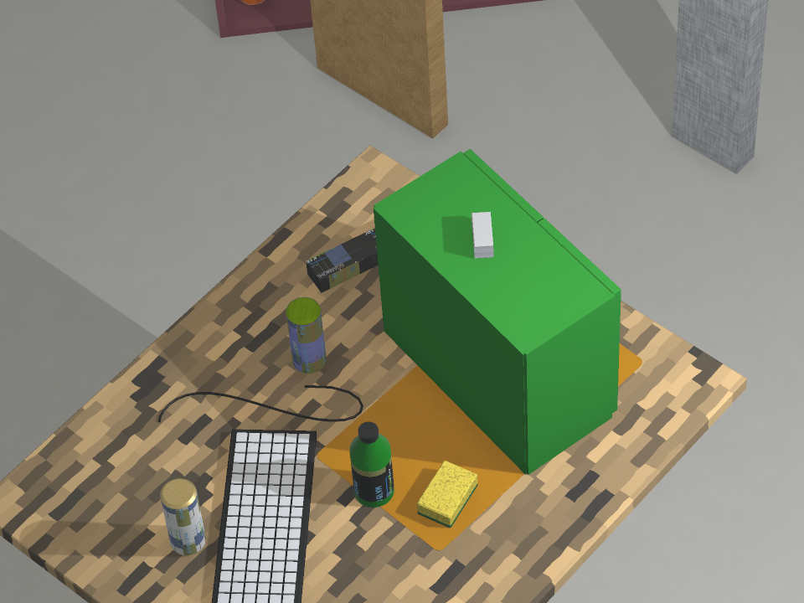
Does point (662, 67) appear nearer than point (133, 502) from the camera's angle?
No

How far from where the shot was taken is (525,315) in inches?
147.56

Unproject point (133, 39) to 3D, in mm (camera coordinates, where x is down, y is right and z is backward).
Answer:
(-564, -579, -5657)

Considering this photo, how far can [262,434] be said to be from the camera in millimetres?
3994

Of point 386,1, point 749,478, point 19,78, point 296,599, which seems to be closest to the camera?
point 296,599

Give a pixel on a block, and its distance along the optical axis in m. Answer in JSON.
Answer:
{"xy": [482, 234], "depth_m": 3.804}

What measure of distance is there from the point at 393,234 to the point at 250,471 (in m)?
0.42

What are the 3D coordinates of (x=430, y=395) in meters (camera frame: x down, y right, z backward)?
(0.145, 0.043, -4.043)

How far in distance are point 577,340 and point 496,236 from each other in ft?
0.66

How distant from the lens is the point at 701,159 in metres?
5.38

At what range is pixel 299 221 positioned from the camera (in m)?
4.27

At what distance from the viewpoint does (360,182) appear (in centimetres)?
431.3

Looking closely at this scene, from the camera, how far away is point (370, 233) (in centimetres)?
420.1

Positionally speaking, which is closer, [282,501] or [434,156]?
[282,501]

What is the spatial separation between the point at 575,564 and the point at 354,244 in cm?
66.9

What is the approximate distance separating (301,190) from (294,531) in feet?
5.24

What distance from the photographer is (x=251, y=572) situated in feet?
12.61

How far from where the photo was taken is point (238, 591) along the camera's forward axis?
3825mm
